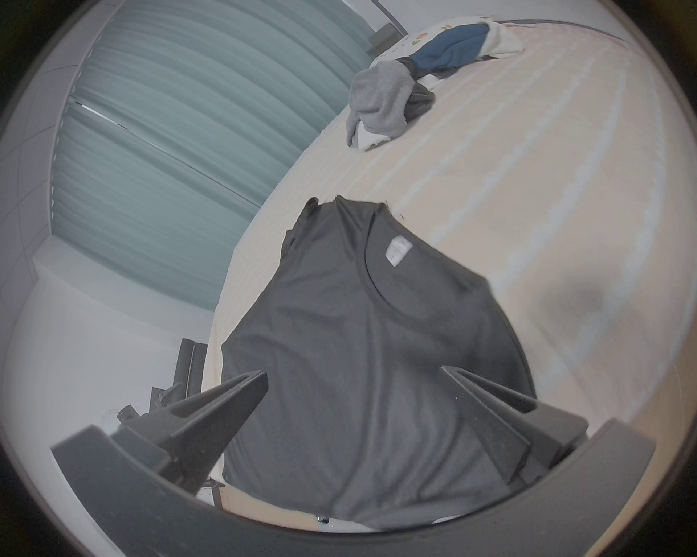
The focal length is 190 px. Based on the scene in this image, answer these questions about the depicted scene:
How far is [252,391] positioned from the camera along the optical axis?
0.073 m

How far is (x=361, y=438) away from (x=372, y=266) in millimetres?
181

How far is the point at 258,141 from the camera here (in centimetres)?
110.6

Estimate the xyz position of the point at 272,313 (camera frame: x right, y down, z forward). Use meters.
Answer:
(-0.147, 0.068, 0.348)

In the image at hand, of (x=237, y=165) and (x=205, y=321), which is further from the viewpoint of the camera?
(x=205, y=321)

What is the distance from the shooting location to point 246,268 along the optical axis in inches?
27.90

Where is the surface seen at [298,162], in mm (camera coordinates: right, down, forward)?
(-294, -694, 991)

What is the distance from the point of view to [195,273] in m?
1.754

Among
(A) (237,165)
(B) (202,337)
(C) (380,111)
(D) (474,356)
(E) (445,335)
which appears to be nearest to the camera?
(D) (474,356)

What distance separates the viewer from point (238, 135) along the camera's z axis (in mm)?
1028

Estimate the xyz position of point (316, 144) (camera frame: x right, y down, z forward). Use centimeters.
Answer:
(-17.5, -72.4, 87.8)

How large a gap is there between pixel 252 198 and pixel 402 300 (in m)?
1.636

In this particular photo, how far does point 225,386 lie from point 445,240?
198mm

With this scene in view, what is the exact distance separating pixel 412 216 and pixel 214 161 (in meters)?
1.629

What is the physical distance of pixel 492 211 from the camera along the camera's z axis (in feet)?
0.467

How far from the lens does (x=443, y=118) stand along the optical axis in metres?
0.235

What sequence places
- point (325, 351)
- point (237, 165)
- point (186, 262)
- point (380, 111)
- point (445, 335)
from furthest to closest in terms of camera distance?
1. point (186, 262)
2. point (237, 165)
3. point (380, 111)
4. point (325, 351)
5. point (445, 335)

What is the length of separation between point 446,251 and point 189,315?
9.153ft

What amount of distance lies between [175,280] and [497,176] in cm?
266.8

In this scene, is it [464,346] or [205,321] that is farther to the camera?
[205,321]

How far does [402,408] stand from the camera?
0.133 metres

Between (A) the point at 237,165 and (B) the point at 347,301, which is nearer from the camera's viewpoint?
(B) the point at 347,301

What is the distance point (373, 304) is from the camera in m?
0.199
